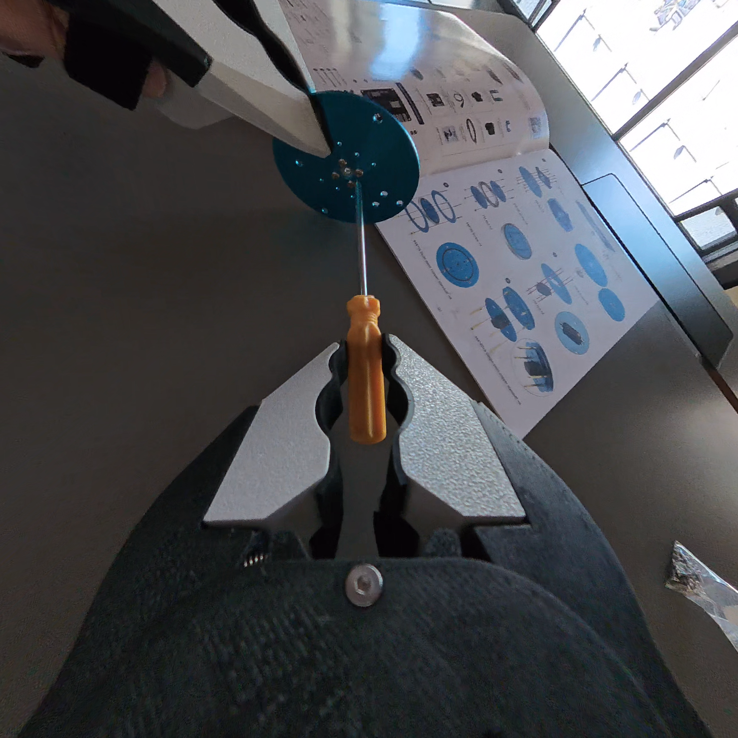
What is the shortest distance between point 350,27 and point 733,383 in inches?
20.99

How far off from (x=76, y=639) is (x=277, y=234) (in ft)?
0.66

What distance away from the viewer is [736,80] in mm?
2026

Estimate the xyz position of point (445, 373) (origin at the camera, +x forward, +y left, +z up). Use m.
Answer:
(0.206, -0.051, -0.003)

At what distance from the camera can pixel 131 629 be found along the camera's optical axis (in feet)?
0.16

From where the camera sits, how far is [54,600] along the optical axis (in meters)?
0.11

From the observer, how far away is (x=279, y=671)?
0.136 ft

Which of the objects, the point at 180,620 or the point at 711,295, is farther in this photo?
the point at 711,295

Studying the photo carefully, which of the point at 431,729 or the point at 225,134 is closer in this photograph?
the point at 431,729

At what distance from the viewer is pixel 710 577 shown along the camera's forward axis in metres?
0.22

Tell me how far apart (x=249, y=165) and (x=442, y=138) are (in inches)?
6.68

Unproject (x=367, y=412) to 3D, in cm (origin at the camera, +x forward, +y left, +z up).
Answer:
(13.2, 0.1, -1.9)

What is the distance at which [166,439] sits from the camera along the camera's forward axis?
0.453ft

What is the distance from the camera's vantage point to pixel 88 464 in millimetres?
125

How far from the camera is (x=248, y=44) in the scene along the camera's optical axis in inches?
4.51

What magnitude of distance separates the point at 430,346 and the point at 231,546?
171 millimetres

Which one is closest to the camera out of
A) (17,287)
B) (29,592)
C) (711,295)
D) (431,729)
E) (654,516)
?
(431,729)

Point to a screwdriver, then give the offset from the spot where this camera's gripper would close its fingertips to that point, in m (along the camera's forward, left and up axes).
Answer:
[365,371], offset (-0.017, 0.000, -0.014)
